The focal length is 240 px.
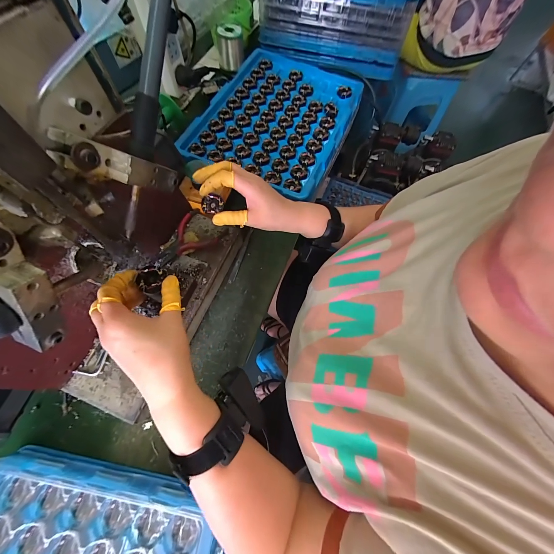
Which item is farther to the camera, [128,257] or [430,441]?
[128,257]

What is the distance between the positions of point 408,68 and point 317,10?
2.404 ft

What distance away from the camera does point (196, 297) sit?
34.0 centimetres

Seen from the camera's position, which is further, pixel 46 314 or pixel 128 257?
pixel 128 257

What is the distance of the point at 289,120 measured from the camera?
493mm

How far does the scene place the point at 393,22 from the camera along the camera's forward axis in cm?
57.3

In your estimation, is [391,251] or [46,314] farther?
[391,251]

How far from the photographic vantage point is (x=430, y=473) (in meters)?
0.147

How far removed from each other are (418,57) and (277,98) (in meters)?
0.939

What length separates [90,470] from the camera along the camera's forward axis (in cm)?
28.4

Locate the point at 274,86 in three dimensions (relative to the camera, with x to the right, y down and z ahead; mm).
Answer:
(-6, -430, 533)

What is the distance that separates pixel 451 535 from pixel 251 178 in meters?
0.369

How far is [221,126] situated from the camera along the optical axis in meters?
0.480

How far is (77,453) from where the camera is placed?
0.308 meters

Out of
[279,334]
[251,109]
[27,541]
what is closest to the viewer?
[27,541]

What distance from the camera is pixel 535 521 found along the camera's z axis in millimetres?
113

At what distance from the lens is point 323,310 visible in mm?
300

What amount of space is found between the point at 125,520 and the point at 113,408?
4.96 inches

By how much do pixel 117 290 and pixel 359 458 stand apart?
0.268m

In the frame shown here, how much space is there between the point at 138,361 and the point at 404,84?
1527mm

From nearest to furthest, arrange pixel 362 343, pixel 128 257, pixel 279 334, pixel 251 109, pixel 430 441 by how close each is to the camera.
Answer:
pixel 430 441 → pixel 128 257 → pixel 362 343 → pixel 251 109 → pixel 279 334

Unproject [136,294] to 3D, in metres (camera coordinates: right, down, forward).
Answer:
(-0.163, 0.020, 0.275)

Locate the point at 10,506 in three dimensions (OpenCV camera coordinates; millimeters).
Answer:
(-306, 263, 271)
